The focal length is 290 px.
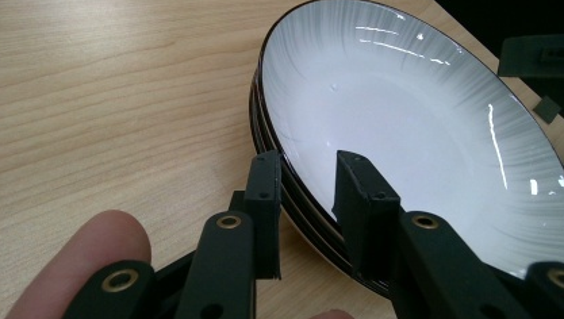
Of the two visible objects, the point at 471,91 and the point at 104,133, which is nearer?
the point at 104,133

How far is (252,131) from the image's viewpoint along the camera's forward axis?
0.374ft

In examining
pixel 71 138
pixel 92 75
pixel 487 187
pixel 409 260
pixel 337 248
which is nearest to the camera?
pixel 409 260

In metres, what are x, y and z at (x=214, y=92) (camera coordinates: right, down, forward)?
(-0.040, -0.040, 0.176)

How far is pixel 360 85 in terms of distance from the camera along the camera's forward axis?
7.37 inches

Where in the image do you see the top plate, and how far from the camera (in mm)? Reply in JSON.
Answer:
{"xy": [409, 133], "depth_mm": 185}

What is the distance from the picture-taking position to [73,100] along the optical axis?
0.474 feet

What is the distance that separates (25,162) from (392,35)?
216 millimetres

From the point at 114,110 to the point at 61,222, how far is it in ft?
0.196

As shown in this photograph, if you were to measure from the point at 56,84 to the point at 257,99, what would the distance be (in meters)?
0.111

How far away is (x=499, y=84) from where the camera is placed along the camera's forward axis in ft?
0.648

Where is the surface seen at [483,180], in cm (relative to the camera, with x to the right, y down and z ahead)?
(12.6, 1.3, 18.2)

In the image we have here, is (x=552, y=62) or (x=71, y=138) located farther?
(x=552, y=62)

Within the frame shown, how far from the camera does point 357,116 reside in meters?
0.175

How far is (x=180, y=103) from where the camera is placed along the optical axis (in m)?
0.164

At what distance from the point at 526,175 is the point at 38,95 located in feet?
0.890

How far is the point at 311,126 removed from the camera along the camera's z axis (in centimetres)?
15.4

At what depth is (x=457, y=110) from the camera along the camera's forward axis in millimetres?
200
